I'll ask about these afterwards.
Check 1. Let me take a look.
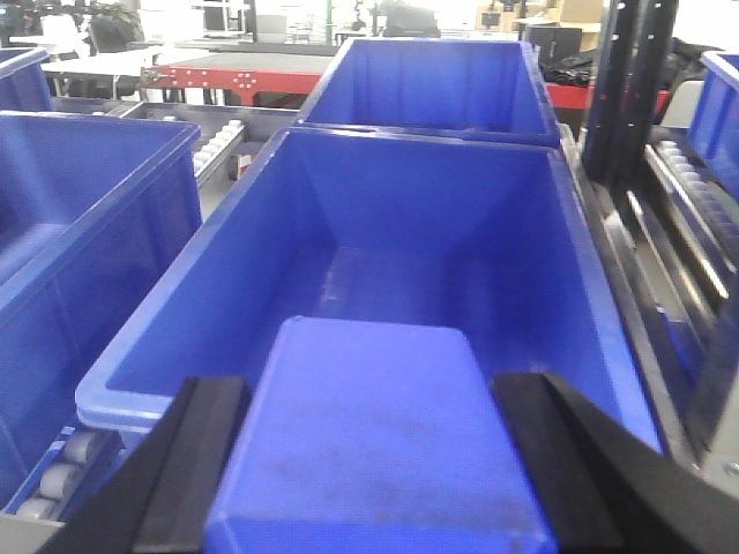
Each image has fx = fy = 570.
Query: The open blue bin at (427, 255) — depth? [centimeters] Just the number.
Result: 77.4
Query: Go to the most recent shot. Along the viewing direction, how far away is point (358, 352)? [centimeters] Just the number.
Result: 10.0
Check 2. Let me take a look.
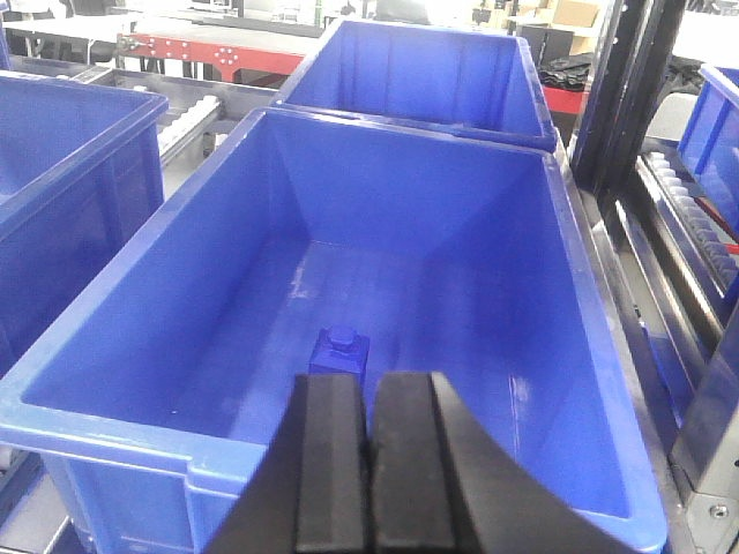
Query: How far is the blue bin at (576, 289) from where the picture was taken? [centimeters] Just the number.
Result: 43.5
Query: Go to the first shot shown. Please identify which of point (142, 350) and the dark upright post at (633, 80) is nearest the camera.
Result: point (142, 350)
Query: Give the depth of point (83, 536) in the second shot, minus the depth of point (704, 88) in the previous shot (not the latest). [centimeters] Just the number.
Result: -65.0
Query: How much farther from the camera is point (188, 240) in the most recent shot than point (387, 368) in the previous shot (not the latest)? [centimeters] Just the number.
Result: 39.6
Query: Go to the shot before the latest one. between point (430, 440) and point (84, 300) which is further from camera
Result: point (84, 300)
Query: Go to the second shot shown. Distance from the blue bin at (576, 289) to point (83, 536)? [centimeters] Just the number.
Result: 38.5
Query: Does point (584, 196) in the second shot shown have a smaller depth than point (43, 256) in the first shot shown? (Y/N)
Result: N
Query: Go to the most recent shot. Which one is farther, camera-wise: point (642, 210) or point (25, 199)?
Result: point (642, 210)
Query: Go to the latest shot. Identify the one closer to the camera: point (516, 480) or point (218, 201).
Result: point (516, 480)
